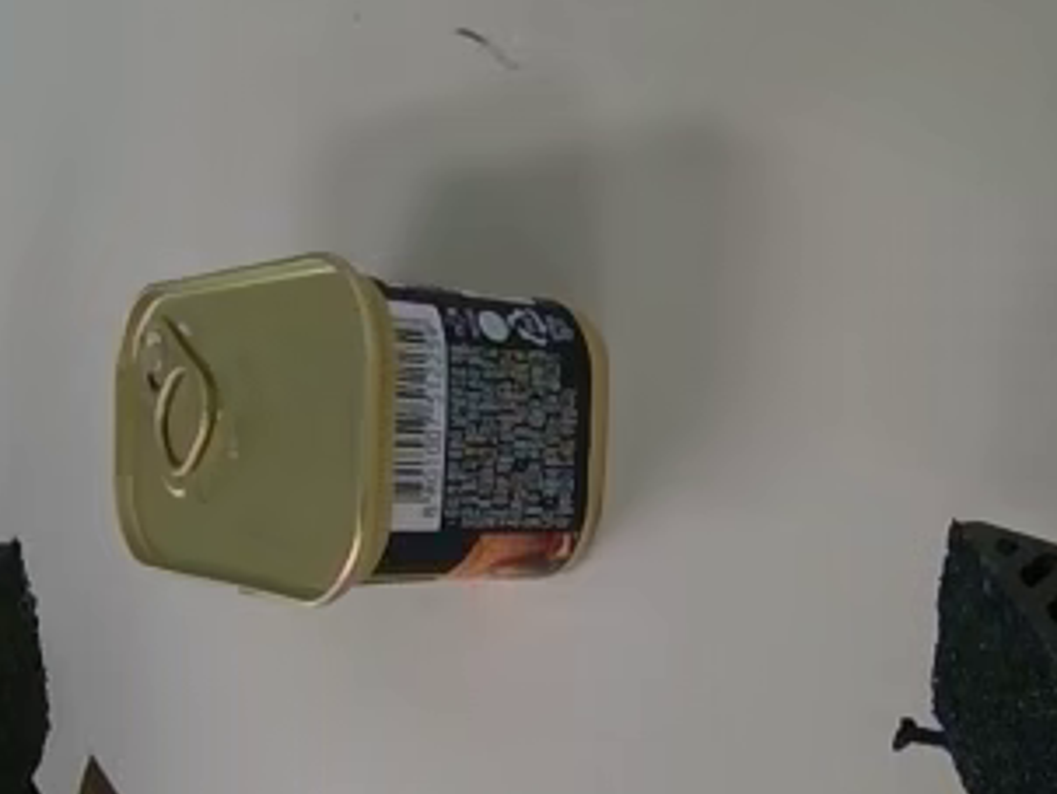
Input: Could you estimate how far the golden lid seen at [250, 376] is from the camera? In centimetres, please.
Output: I'd say 24.7 centimetres.
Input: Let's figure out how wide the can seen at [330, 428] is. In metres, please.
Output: 0.049 metres wide.
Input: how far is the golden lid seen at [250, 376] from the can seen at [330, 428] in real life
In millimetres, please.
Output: About 32 millimetres, straight-line.
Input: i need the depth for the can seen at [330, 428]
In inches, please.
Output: It's 8.8 inches away.
